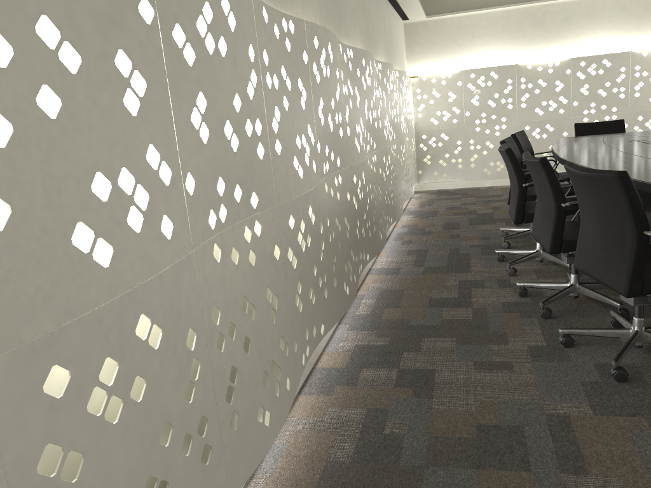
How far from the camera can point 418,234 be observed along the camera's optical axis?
469 centimetres

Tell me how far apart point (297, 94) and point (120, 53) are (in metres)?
1.04

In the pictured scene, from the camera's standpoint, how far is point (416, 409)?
1.97 meters

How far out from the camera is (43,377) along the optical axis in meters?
0.81

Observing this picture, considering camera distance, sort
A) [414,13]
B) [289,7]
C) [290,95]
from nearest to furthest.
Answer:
1. [290,95]
2. [289,7]
3. [414,13]

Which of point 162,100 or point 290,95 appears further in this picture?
point 290,95

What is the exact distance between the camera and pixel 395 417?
76.1 inches

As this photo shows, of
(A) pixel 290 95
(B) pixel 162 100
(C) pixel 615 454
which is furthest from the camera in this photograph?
(A) pixel 290 95

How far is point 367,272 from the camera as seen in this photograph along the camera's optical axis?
3715 mm

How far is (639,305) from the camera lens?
2.17 meters

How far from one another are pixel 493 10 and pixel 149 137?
20.5 feet

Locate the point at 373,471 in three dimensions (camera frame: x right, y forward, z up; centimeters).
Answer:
(14, 165, -67)

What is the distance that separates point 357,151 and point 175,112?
2.01 meters

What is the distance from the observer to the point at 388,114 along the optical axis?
4.63 meters

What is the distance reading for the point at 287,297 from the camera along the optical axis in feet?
6.25

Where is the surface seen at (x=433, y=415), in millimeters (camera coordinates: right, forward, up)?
(367, 1918, -585)

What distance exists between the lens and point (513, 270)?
3327 mm

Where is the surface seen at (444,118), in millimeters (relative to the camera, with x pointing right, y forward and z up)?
(1455, 6917, 1540)

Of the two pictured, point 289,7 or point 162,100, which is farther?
point 289,7

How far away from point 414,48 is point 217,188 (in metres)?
5.86

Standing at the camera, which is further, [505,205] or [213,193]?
[505,205]

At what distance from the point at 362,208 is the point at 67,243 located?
253 cm

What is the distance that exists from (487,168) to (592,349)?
4772 mm
